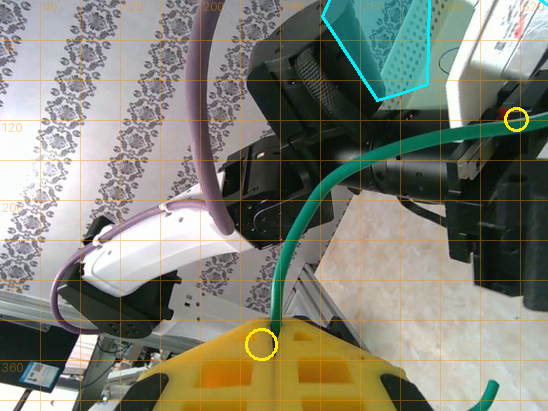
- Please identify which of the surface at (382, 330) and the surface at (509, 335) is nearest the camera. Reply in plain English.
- The surface at (509, 335) is in front.
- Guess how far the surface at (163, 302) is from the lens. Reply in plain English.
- The camera is 0.406 meters from the surface at (163, 302).
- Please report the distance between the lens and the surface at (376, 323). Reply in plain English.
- Around 0.551 meters.
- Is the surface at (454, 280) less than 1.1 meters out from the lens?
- yes
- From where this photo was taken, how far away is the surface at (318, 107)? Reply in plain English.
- Estimated at 0.194 meters.
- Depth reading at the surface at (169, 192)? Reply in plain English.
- Around 0.732 meters.
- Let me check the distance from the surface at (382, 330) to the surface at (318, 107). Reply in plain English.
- 0.447 meters
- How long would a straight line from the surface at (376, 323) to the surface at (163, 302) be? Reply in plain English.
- Somewhere around 0.343 meters.
